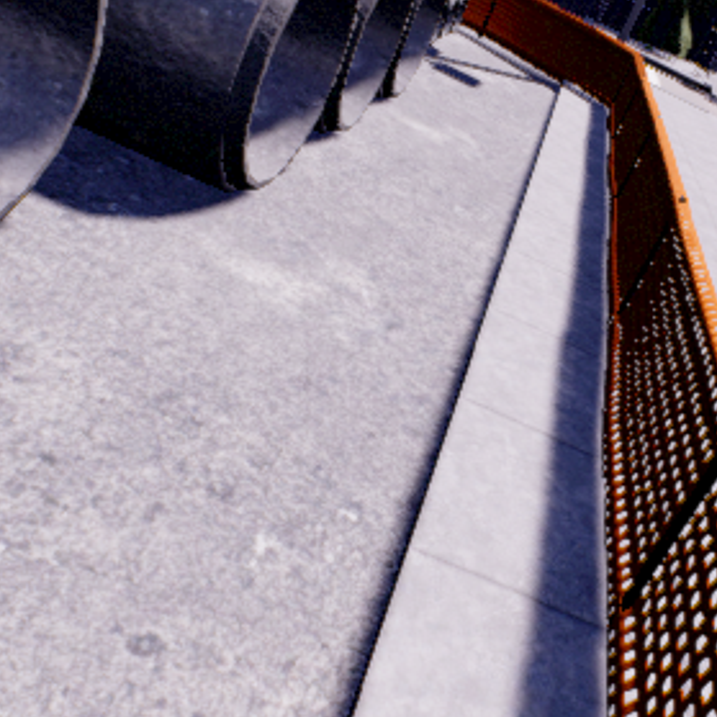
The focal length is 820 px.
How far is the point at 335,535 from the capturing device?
361 centimetres

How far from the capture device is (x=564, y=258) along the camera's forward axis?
6.92 meters

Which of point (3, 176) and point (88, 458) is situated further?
point (3, 176)

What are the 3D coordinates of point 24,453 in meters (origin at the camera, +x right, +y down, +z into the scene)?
(-1.20, 0.34, 3.50)

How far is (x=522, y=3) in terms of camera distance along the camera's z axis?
50.7 ft

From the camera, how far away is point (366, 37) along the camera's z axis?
28.1ft

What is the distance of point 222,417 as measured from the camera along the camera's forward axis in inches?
158

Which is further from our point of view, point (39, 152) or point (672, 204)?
point (672, 204)

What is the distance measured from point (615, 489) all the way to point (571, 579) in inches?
25.7

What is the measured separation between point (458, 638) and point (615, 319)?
11.1ft

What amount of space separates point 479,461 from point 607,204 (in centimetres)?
576

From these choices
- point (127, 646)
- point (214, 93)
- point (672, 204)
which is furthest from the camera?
point (672, 204)

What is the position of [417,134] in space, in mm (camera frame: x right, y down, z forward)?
(693, -2462, 8931)

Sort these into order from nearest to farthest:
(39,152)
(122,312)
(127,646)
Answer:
(127,646), (122,312), (39,152)

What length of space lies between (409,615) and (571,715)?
69 cm

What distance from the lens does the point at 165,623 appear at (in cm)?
305

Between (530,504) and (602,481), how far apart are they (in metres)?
0.59

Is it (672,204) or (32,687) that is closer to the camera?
(32,687)

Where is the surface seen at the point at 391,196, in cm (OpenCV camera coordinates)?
(33, -141, 710)

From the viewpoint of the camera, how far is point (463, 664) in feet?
10.0

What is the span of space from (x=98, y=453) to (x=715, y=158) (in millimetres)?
14078

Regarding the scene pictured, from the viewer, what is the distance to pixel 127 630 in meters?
2.99

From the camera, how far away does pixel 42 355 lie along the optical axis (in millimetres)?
4000
